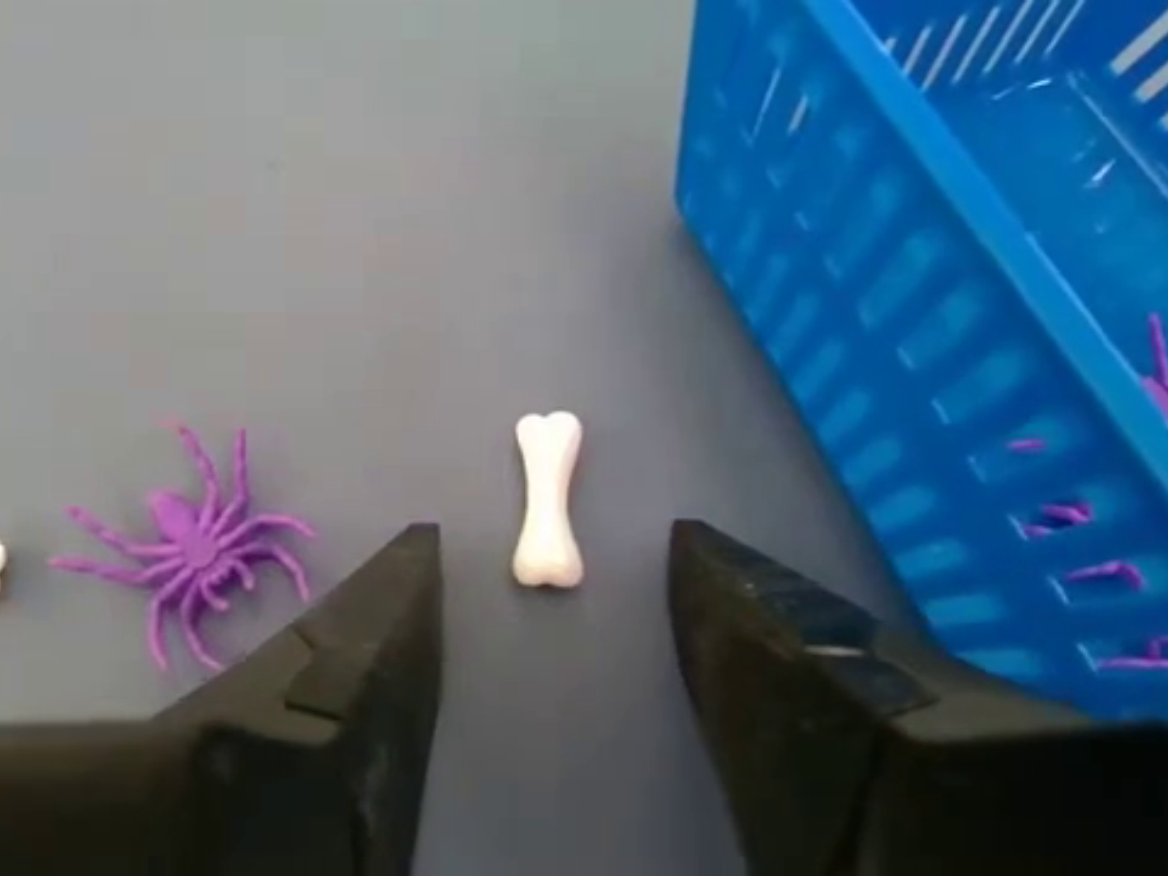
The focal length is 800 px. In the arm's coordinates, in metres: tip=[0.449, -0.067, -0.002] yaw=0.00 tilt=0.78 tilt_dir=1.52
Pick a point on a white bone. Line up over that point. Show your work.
White bone: at (548, 495)
Going straight down, the gripper lands at: (559, 570)
Error right in the picture: about -0.001 m
Error up in the picture: about 0.011 m
Picture right, in the arm's axes = (cos(yaw), sin(yaw)) = (cos(0.00), sin(0.00)) = (1.000, 0.000)
Picture up, in the arm's axes = (-sin(yaw), cos(yaw)) = (0.000, 1.000)
Move = error right * picture right + error up * picture up = -0.001 * (1.000, 0.000) + 0.011 * (0.000, 1.000) = (-0.001, 0.011) m
New position = tip + move = (0.449, -0.067) + (-0.001, 0.011) = (0.448, -0.056) m
Length of the move = sqrt((-0.001)^2 + 0.011^2) = 0.011 m
Lined up before the move (within 0.02 m)? 0.011 < 0.02, so yes
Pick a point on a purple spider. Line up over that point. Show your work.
Purple spider: at (188, 558)
Going straight down, the gripper lands at: (559, 570)
Error right in the picture: about -0.050 m
Error up in the picture: about 0.001 m
Picture right, in the arm's axes = (cos(yaw), sin(yaw)) = (cos(0.00), sin(0.00)) = (1.000, 0.000)
Picture up, in the arm's axes = (-sin(yaw), cos(yaw)) = (0.000, 1.000)
Move = error right * picture right + error up * picture up = -0.050 * (1.000, 0.000) + 0.001 * (0.000, 1.000) = (-0.050, 0.001) m
New position = tip + move = (0.449, -0.067) + (-0.050, 0.001) = (0.399, -0.066) m
Length of the move = sqrt((-0.050)^2 + 0.001^2) = 0.050 m
Lined up before the move (within 0.02 m)? 0.050 >= 0.02, so no
